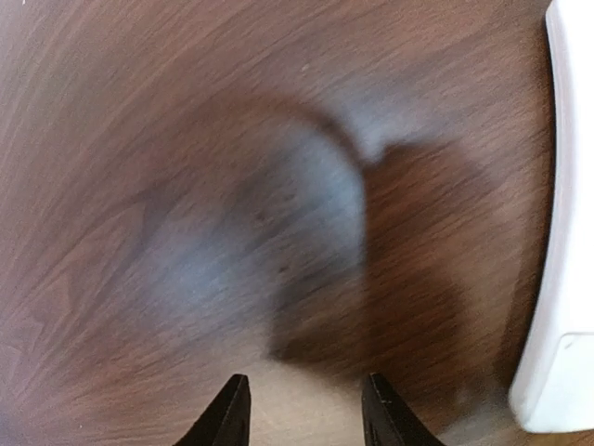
How much extra depth does the surface at (71, 293) have over the surface at (179, 111) (centimeters)? 3.1
In this picture, how far from the camera is the surface at (487, 324) (centimeters)? 8.1
Guess how far the surface at (296, 266) is from the lens. I need it in centimeters. 9.8
Estimate the distance that separates the surface at (132, 137) and the surface at (296, 266). I need it in centimeters. 8.6
Give me the range from the camera to the surface at (132, 137). I need it in centimeters. 11.5
Let me know the depth of the surface at (482, 25). I need it in centimeters. 7.4
